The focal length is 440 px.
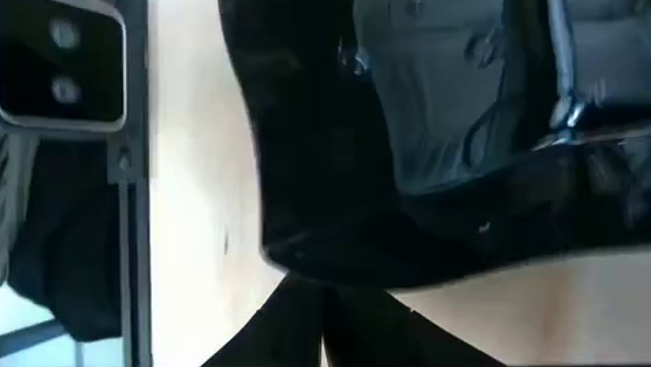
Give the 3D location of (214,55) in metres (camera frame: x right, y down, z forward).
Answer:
(-0.038, -0.043, 0.149)

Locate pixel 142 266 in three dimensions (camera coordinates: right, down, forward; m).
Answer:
(-0.074, 0.034, 0.173)

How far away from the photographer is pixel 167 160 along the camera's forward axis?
16.4 cm

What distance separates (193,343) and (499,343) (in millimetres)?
109

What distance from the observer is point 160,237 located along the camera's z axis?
6.60 inches

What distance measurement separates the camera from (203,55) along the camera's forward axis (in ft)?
0.50

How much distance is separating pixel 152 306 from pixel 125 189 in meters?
0.05

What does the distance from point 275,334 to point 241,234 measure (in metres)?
0.08

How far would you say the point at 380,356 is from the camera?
0.06 m

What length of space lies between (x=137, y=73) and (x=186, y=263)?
0.245 feet

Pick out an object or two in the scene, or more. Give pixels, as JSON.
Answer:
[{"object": "glossy black plate", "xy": [453, 110]}]

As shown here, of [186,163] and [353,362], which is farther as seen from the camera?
[186,163]

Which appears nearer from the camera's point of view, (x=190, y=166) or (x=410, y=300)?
(x=410, y=300)

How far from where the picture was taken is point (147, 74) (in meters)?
0.17

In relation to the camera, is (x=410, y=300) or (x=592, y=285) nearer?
(x=592, y=285)

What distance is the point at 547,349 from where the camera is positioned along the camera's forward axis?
0.310 ft

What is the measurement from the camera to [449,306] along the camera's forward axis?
10.4cm

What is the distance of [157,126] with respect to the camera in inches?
6.57
